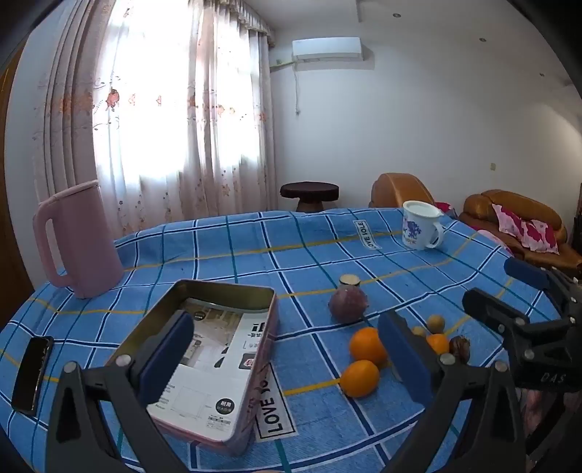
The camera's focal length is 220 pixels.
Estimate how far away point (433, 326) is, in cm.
23.2
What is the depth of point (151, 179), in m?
1.076
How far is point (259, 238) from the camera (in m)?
0.479
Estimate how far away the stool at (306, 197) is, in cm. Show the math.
Actual size ≈ 56.1 cm
Opposite edges: (283, 197), (338, 197)
Size in the image = 338 - 283 = 55 px
Depth = focal length * actual size / size in the image = 220 * 56.1 / 55 = 224.4 cm
